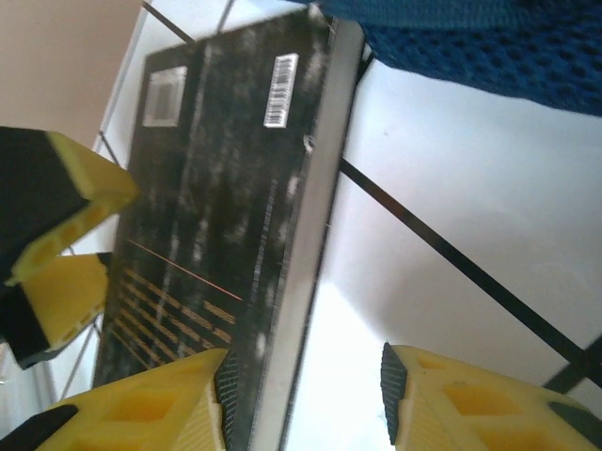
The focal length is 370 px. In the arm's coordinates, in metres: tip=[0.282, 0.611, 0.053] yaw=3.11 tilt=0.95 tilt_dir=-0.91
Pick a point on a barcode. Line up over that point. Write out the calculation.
Barcode: pixel (285, 66)
Going straight down, the gripper lands at: (374, 354)
Gap right in the picture ≈ -0.017 m
Gap up in the picture ≈ 0.100 m
Picture right, in the arm's axes = (cos(yaw), sin(yaw)) = (cos(3.11), sin(3.11)) = (-1.000, 0.032)
Picture up, in the arm's axes = (-sin(yaw), cos(yaw)) = (-0.032, -1.000)
Move = gap right × picture right + gap up × picture up = -0.017 × (-1.000, 0.032) + 0.100 × (-0.032, -1.000) = (0.014, -0.101) m
Goal = tip + move = (0.282, 0.611) + (0.014, -0.101) = (0.296, 0.510) m
Distance to move = √(0.014² + (-0.101)²) = 0.102 m
Already lined up (within 0.02 m)? 0.102 ≥ 0.02, so no
